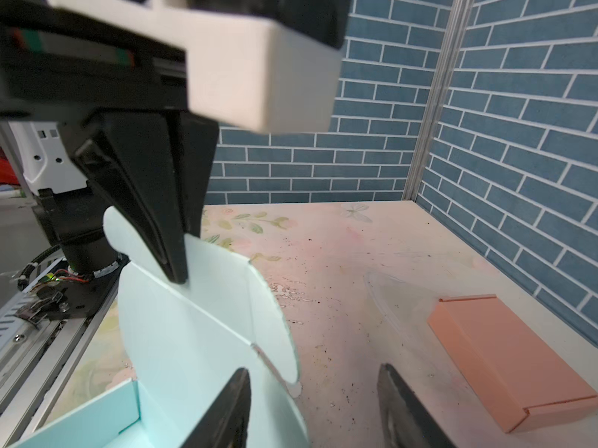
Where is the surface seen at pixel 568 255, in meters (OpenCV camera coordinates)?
(0.473, 0.051, 0.421)

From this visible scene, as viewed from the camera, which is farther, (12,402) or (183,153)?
(12,402)

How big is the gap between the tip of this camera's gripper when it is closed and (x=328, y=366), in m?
0.253

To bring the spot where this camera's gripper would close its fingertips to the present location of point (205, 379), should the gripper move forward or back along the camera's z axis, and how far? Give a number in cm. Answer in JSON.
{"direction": "forward", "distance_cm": 4.8}

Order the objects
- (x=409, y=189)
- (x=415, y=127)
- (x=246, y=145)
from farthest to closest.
(x=409, y=189)
(x=415, y=127)
(x=246, y=145)

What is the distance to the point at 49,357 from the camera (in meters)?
0.311

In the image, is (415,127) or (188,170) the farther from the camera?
(415,127)

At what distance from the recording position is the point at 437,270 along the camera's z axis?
0.495m

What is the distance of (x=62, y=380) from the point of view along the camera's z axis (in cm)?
29.0

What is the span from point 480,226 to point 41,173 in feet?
2.622

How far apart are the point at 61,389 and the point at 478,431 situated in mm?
458

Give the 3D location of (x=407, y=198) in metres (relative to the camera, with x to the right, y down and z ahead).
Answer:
(0.368, -0.078, 0.841)

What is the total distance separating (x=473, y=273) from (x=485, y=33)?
515 millimetres

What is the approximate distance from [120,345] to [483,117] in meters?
0.804

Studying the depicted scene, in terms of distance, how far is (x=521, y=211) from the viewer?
0.500m

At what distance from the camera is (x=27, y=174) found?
31.1 cm

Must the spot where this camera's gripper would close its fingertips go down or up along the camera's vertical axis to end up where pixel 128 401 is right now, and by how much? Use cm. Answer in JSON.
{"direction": "down", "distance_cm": 9.1}

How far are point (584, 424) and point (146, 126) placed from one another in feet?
1.605

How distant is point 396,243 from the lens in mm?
572

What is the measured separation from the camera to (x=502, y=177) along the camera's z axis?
54.0 cm

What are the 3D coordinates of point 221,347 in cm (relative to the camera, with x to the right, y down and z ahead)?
(-3.8, 5.8, 12.5)

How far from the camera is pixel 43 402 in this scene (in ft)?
0.891

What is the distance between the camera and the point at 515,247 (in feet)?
1.677

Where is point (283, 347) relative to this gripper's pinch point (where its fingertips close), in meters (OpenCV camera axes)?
(-0.009, -0.012, -0.002)

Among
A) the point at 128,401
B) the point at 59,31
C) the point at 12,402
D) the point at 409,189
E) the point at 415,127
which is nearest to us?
the point at 59,31

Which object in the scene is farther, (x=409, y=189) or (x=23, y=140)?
(x=409, y=189)

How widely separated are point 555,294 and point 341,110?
60.0cm
